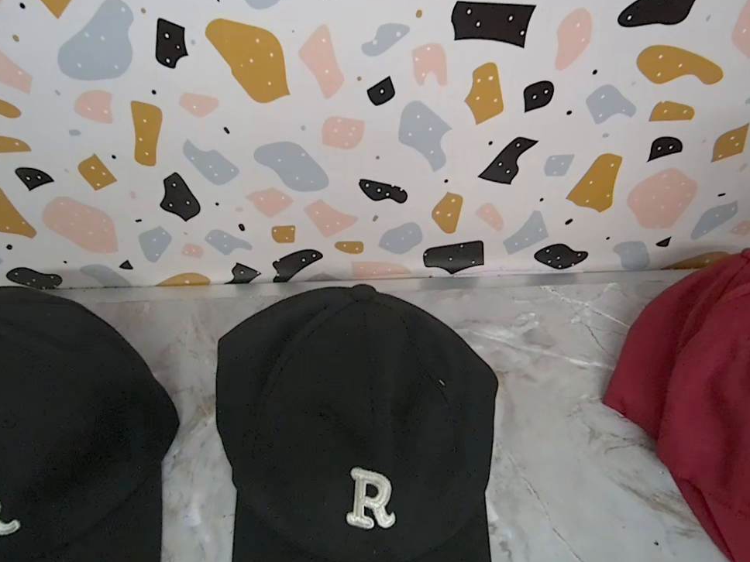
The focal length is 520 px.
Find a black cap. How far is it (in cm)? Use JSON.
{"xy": [354, 388], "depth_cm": 29.8}
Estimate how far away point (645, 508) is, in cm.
35.1
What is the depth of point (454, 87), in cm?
36.2
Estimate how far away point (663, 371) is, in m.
0.367
